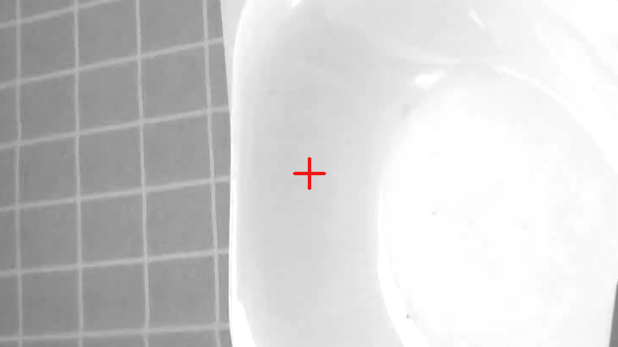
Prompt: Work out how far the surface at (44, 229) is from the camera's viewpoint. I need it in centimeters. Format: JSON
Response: {"answer_cm": 51.4}

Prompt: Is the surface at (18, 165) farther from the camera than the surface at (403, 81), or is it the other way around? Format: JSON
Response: {"answer": "surface at (18, 165)"}

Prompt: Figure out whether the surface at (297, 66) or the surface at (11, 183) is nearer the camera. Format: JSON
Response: {"answer": "surface at (297, 66)"}

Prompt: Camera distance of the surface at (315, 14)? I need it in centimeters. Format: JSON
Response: {"answer_cm": 17.4}

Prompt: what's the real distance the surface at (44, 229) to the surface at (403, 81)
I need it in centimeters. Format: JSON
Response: {"answer_cm": 39.1}

